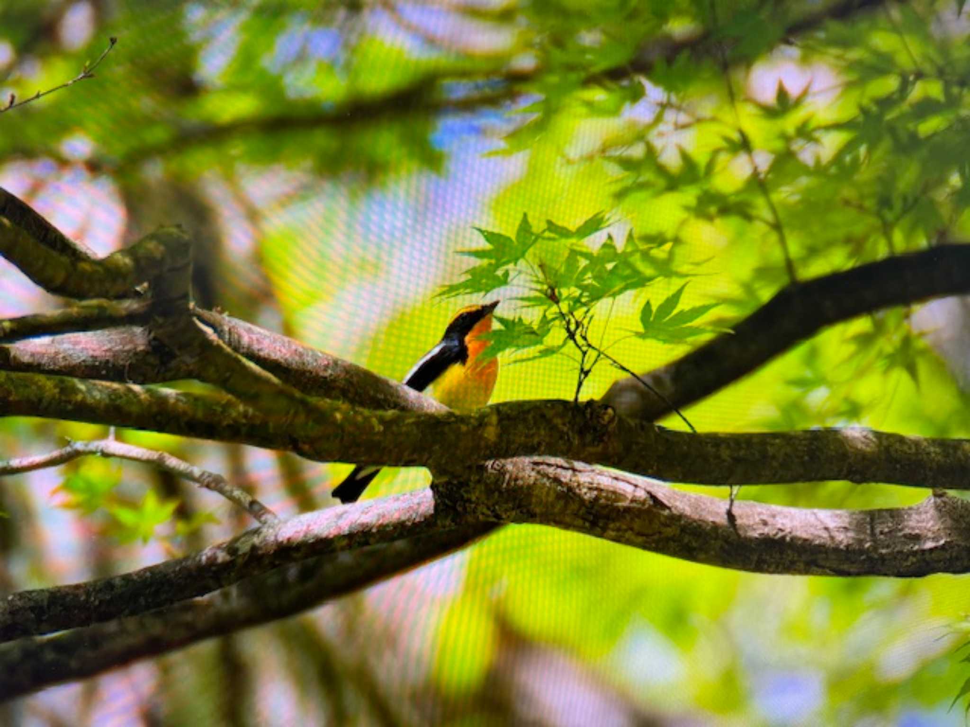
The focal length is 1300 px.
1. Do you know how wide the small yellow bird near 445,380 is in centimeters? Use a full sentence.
A gripper closing on the small yellow bird near 445,380 needs an opening of about 3.8 centimeters.
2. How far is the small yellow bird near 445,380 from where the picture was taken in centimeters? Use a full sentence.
The distance from the camera to the small yellow bird near 445,380 is 64.3 centimeters.
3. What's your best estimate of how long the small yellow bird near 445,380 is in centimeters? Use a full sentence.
The estimate for the length of the small yellow bird near 445,380 is 12.5 centimeters.
